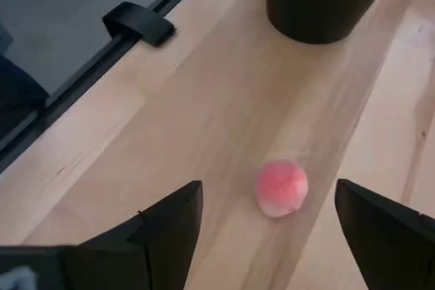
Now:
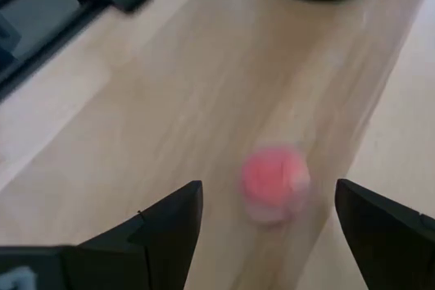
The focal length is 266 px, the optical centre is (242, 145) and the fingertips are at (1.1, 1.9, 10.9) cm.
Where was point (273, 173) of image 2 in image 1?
[280, 179]
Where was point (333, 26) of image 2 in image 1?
[323, 64]
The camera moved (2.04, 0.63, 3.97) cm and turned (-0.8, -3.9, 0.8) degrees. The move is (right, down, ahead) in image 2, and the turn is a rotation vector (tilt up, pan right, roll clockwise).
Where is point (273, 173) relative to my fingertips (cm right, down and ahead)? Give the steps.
Same point in image 1: (280, 179)
Lens distortion: small
Without the rotation = (280, 179) rotated by (0.8, 3.9, -0.8) degrees = (299, 175)
Shift in x = 299 - 273 = 26 px
Pixels from centre = 299 - 242 = 57 px
Depth = (focal length * move right - pixels from centre * move ahead) / shift = (266 * 2.04 - 57 * 3.97) / 26 = (542.64 - 226.29) / 26 = 316.35 / 26 = 12.2 cm
Right of the camera = (x - centre x) * depth / focal length = (273 - 242) * 12.2 / 266 = 1.4 cm
Down from the camera = (y - centre y) * depth / focal length = (173 - 145) * 12.2 / 266 = 1.3 cm
From the fingertips = (right, down, depth) - fingertips = (1.4, 1.3, 12.2) - (1.1, 1.9, 10.9) = (0.3, -0.6, 1.3) cm
If I closed now, would that point be between the fingertips? maybe
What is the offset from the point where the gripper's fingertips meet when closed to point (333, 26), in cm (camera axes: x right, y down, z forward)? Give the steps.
Same point in image 1: (323, 64)
Lens distortion: small
Without the rotation = (323, 64) rotated by (0.8, 3.9, -0.8) degrees = (342, 57)
Shift in y = 57 - 26 = 31 px
Pixels from centre = 57 - 145 = -88 px
Depth = (focal length * move down - pixels from centre * move ahead) / shift = (266 * 0.63 - (-88) * 3.97) / 31 = (167.58 - (-349.36)) / 31 = 516.94 / 31 = 16.7 cm
Right of the camera: about 5.8 cm
Down from the camera: about -7.6 cm
From the fingertips = (right, down, depth) - fingertips = (5.8, -7.6, 16.7) - (1.1, 1.9, 10.9) = (4.7, -9.5, 5.8) cm
If I closed now, would that point be between the fingertips? no
